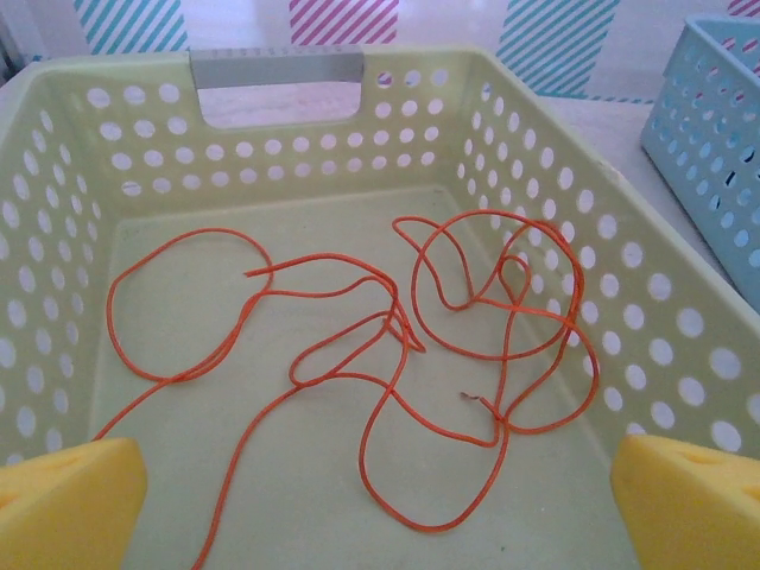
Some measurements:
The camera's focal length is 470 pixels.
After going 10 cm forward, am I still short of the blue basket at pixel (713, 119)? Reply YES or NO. YES
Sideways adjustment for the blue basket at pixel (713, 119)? 19.3 cm to the right
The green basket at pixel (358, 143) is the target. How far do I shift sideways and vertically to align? 0.9 cm to the left, then 3.1 cm up
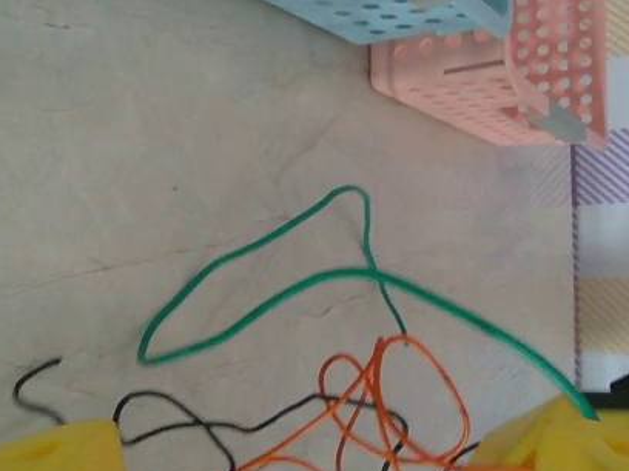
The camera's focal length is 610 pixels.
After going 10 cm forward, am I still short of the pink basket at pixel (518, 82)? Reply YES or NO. YES
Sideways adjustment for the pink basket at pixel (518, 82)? 9.4 cm to the right
